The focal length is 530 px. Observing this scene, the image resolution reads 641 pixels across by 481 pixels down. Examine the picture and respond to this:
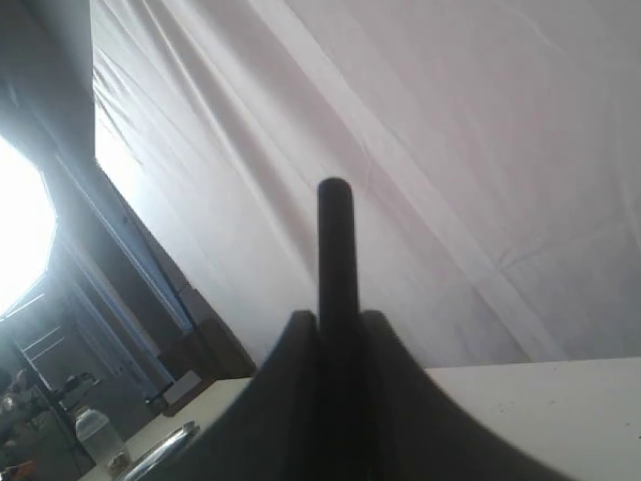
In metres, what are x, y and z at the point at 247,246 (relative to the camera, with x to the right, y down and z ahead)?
(-0.186, 0.016, 1.349)

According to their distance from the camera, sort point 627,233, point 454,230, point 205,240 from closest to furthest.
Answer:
point 627,233 → point 454,230 → point 205,240

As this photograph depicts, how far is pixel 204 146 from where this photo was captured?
1170 mm

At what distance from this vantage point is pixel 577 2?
0.388 meters

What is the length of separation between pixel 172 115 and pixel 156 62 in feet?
0.467

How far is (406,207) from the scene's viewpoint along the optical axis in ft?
2.302

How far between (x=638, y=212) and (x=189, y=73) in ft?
2.674

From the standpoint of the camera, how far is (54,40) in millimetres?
2470

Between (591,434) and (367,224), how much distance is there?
479 millimetres

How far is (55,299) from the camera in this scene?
4262 mm

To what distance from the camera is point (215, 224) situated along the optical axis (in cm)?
145.8

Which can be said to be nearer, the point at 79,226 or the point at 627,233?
the point at 627,233

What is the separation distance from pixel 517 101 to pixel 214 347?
2.541 m

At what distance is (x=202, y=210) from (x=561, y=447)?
122.7 centimetres

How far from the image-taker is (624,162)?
434mm

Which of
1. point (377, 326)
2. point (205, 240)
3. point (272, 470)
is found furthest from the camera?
point (205, 240)

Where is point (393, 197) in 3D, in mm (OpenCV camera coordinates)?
(99, -58, 713)

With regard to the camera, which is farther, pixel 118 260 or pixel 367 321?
pixel 118 260

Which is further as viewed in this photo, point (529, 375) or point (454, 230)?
point (454, 230)

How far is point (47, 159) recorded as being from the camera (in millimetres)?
3366

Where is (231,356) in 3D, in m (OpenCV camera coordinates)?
(-0.444, 0.577, 2.690)

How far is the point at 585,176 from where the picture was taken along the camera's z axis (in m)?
0.468

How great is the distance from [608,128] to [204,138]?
0.876 meters
